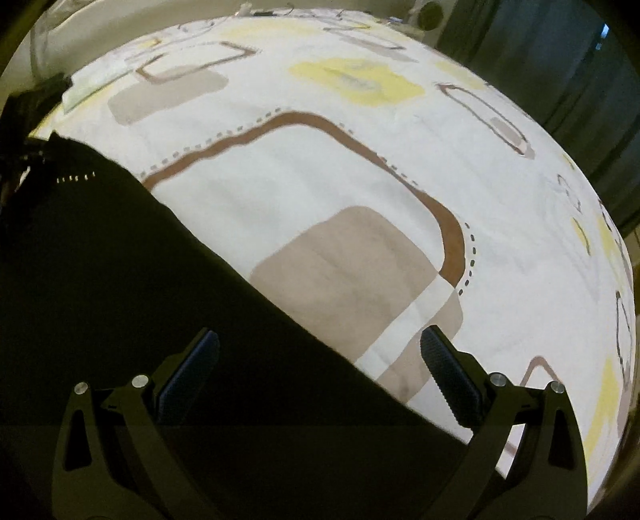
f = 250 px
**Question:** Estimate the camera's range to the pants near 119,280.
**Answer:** 12.3 centimetres

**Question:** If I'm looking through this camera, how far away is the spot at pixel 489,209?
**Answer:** 22.1 centimetres

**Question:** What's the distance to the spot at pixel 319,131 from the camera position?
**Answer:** 22.4 centimetres

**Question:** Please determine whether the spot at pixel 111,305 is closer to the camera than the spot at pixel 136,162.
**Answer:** yes

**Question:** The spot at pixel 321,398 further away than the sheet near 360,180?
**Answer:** no

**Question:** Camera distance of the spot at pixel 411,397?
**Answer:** 12.8 centimetres

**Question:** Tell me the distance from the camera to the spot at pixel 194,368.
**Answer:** 8.3 centimetres

